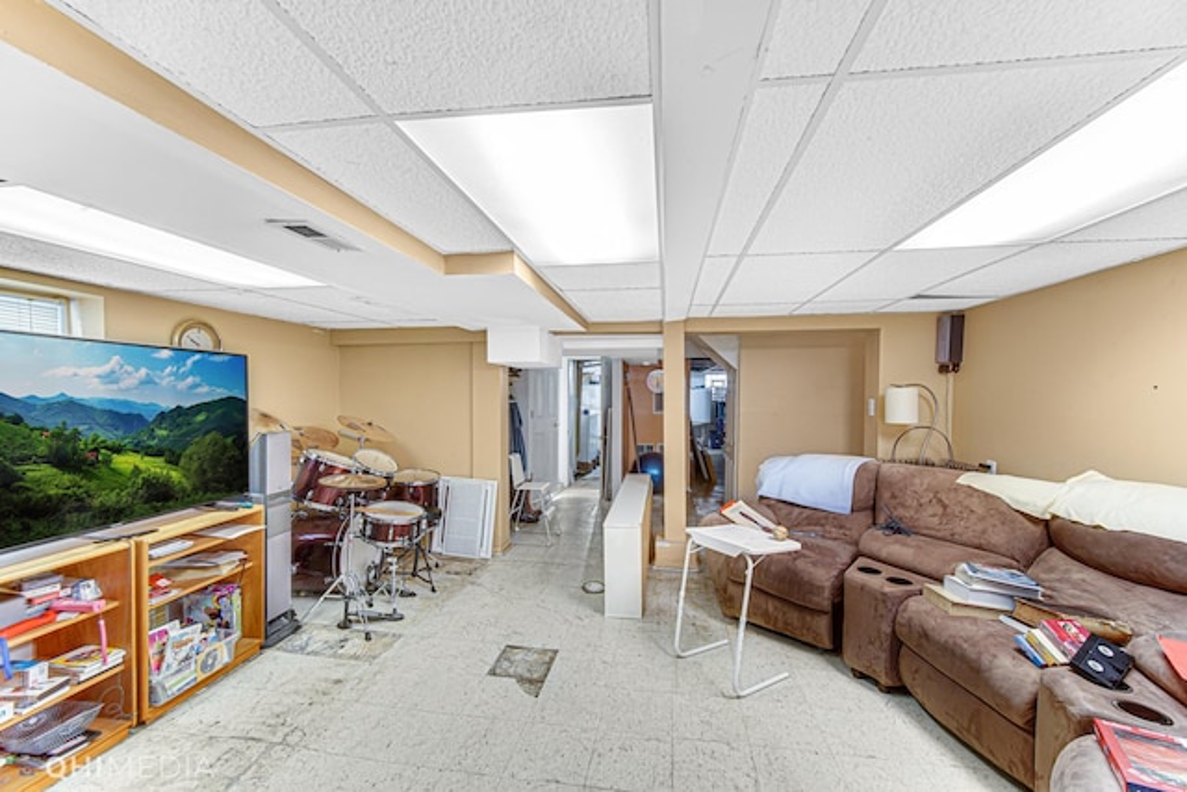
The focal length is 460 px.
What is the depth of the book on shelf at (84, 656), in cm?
197.1
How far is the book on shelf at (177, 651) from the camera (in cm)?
233.2
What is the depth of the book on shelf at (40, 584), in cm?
190.6
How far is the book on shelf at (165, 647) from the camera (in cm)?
222.9
